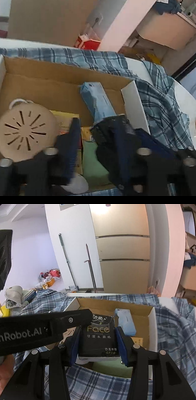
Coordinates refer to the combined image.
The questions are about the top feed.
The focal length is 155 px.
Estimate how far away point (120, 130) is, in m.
0.10
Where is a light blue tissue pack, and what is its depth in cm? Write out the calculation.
Pixel: (95, 98)
Opposite edges: (86, 105), (106, 95)
Size in pixels = √((106 − 86)² + (105 − 95)²) = 22 px
True size ≈ 3.6 cm
Depth = focal length × true size / size in pixels = 155 × 3.6 / 22 = 25.4 cm
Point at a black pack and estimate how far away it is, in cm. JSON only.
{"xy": [109, 139], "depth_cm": 11.4}
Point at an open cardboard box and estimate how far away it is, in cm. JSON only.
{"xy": [57, 74], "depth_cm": 24.6}
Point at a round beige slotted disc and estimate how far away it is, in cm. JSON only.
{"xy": [25, 131], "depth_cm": 15.8}
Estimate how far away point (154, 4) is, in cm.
112.1
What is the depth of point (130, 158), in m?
0.07
